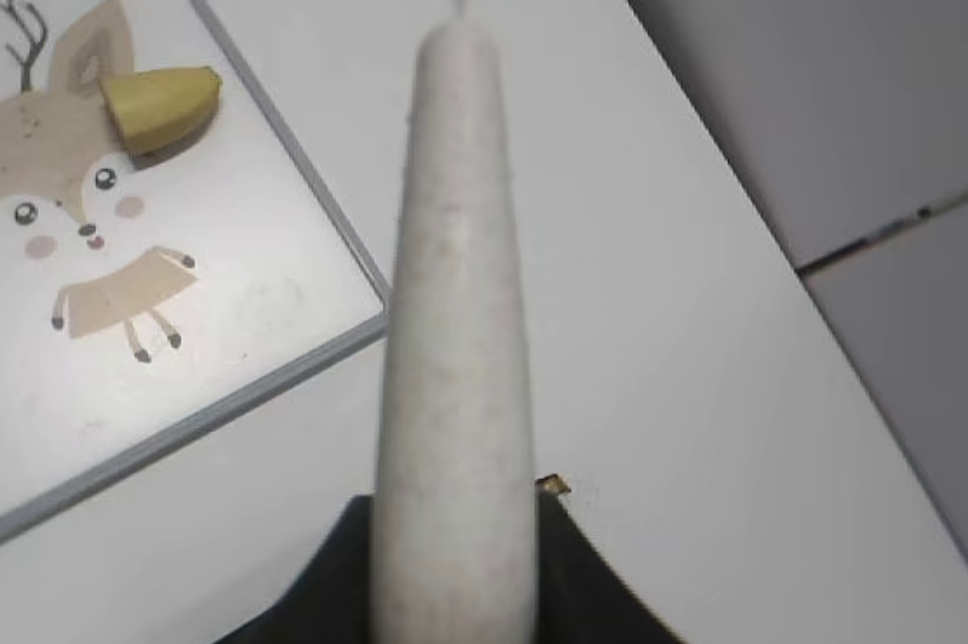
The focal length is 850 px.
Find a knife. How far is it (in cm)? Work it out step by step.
Position in the image: (453, 298)
Edge pixels: (382, 422), (530, 422)
Apparent size = 530 - 382 = 148 px
Actual size ≈ 1.8 cm
Depth = focal length × actual size / apparent size = 850 × 1.8 / 148 = 10.3 cm
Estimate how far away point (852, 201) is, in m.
0.449
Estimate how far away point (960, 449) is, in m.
0.464
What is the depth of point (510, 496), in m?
0.095
